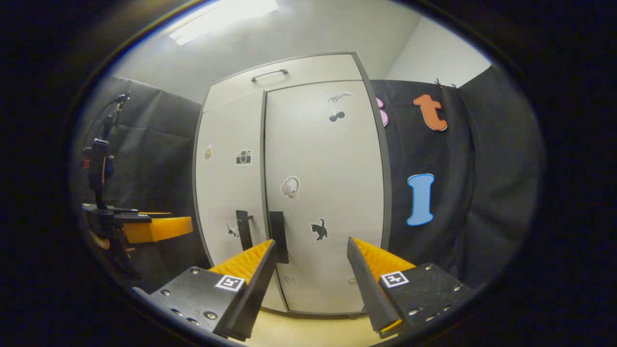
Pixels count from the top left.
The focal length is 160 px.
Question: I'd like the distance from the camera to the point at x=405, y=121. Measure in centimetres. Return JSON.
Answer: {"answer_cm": 66.2}

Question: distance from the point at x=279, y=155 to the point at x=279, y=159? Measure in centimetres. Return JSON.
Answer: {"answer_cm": 1.1}

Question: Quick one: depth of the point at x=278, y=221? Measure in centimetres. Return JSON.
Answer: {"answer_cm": 32.1}

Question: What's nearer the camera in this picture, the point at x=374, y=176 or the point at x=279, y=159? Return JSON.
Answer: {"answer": "point at x=374, y=176"}

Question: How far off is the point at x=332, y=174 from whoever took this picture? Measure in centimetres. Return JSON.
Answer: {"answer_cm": 30.8}

